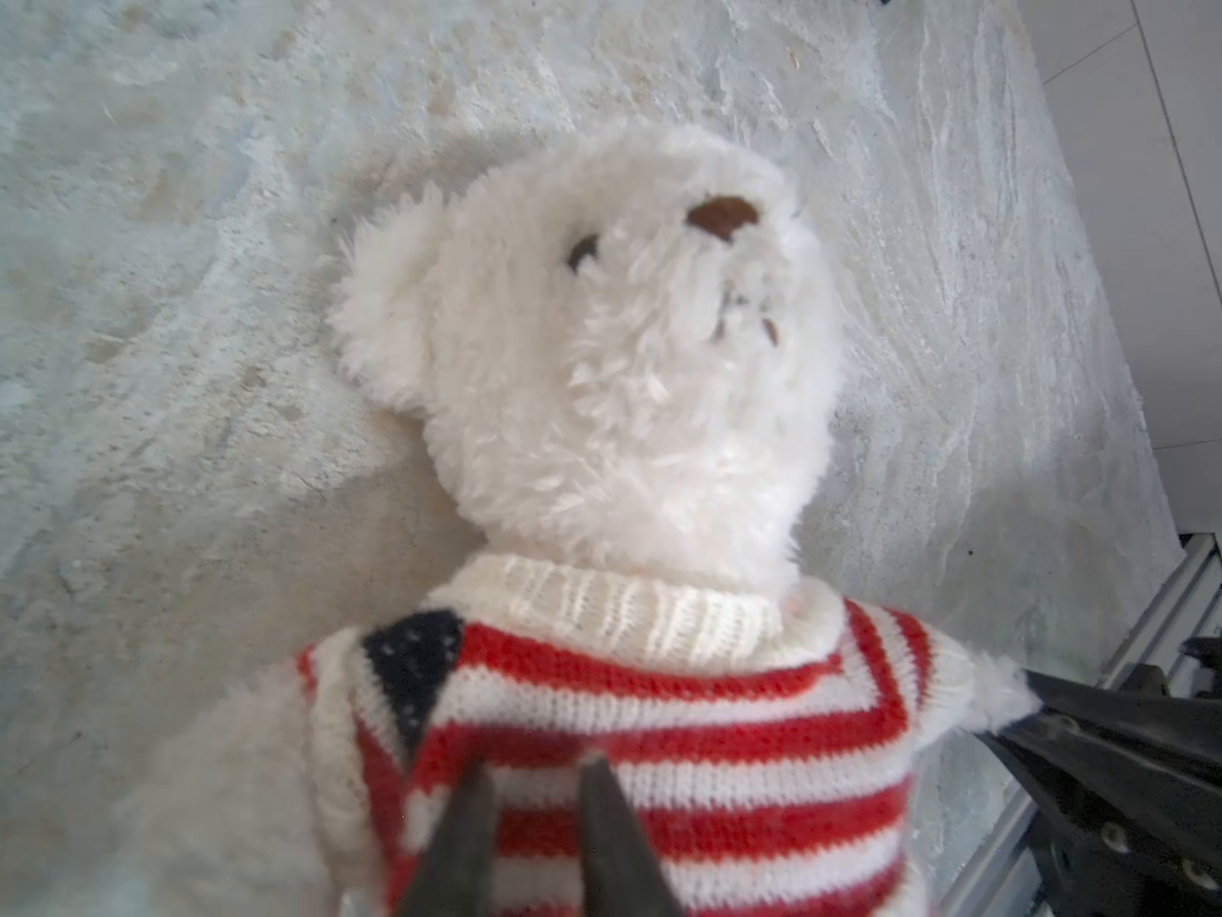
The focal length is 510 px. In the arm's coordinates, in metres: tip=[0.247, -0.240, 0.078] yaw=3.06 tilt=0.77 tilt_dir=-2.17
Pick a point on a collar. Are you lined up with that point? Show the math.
Collar: pixel (638, 622)
Going straight down, the gripper lands at: (530, 785)
Offset right in the picture ≈ 0.020 m
Offset up in the picture ≈ 0.027 m
Picture right, in the arm's axes = (cos(yaw), sin(yaw)) = (cos(3.06), sin(3.06)) = (-0.997, 0.082)
Picture up, in the arm's axes = (-sin(yaw), cos(yaw)) = (-0.082, -0.997)
Move = offset right × picture right + offset up × picture up = 0.020 × (-0.997, 0.082) + 0.027 × (-0.082, -0.997) = (-0.022, -0.025) m
Target = tip + move = (0.247, -0.240) + (-0.022, -0.025) = (0.225, -0.265) m
Length of the move = √((-0.022)² + (-0.025)²) = 0.033 m
Lined up (within 0.02 m)? 0.033 ≥ 0.02, so no
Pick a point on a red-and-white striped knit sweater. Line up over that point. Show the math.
Red-and-white striped knit sweater: pixel (761, 714)
Going straight down, the gripper lands at: (530, 785)
Offset right in the picture ≈ 0.043 m
Offset up in the picture ≈ 0.010 m
Picture right, in the arm's axes = (cos(yaw), sin(yaw)) = (cos(3.06), sin(3.06)) = (-0.997, 0.082)
Picture up, in the arm's axes = (-sin(yaw), cos(yaw)) = (-0.082, -0.997)
Move = offset right × picture right + offset up × picture up = 0.043 × (-0.997, 0.082) + 0.010 × (-0.082, -0.997) = (-0.044, -0.006) m
Target = tip + move = (0.247, -0.240) + (-0.044, -0.006) = (0.203, -0.246) m
Length of the move = √((-0.044)² + (-0.006)²) = 0.044 m
Lined up before the move (within 0.02 m)? 0.044 ≥ 0.02, so no
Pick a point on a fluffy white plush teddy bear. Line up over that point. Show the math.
Fluffy white plush teddy bear: pixel (593, 313)
Going straight down, the gripper lands at: (530, 785)
Offset right in the picture ≈ 0.006 m
Offset up in the picture ≈ 0.081 m
Picture right, in the arm's axes = (cos(yaw), sin(yaw)) = (cos(3.06), sin(3.06)) = (-0.997, 0.082)
Picture up, in the arm's axes = (-sin(yaw), cos(yaw)) = (-0.082, -0.997)
Move = offset right × picture right + offset up × picture up = 0.006 × (-0.997, 0.082) + 0.081 × (-0.082, -0.997) = (-0.013, -0.080) m
Target = tip + move = (0.247, -0.240) + (-0.013, -0.080) = (0.234, -0.320) m
Length of the move = √((-0.013)² + (-0.080)²) = 0.081 m
Lined up before the move (within 0.02 m)? 0.081 ≥ 0.02, so no
